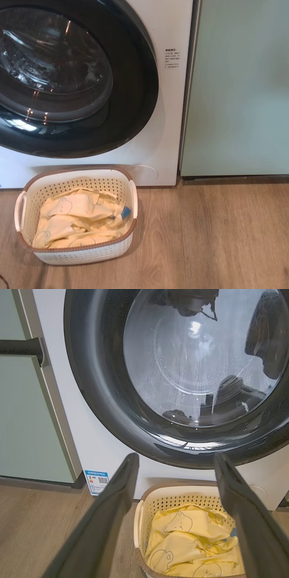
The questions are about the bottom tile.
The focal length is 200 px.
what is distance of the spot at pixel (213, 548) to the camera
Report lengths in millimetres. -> About 450 millimetres from the camera.
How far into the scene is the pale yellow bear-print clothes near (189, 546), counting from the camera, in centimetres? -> It's roughly 40.4 centimetres from the lens.
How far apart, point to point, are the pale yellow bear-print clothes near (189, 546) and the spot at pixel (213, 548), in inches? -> My estimate is 3.6 inches.
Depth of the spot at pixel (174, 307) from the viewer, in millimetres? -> Close to 319 millimetres.
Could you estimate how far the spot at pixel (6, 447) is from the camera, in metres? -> About 0.600 metres.
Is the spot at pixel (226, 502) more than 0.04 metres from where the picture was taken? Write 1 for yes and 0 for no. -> 1
